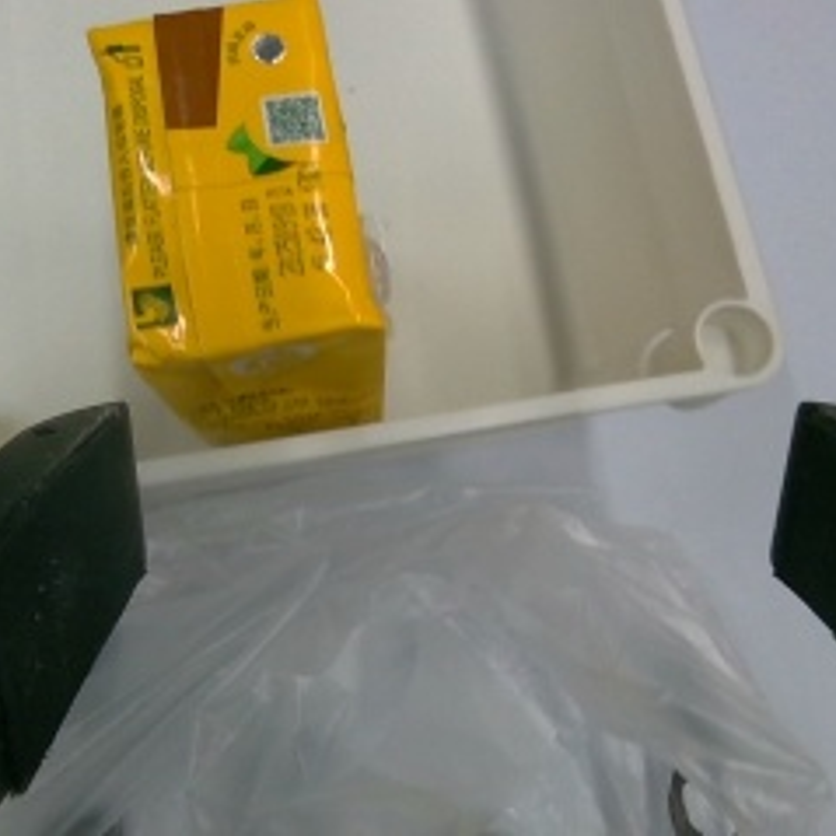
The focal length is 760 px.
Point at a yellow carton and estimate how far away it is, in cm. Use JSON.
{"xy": [250, 299], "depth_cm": 11.7}
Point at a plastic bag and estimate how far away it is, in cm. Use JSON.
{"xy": [414, 659], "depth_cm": 20.2}
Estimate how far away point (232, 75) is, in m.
0.125
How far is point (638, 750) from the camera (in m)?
0.208
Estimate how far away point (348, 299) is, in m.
0.117
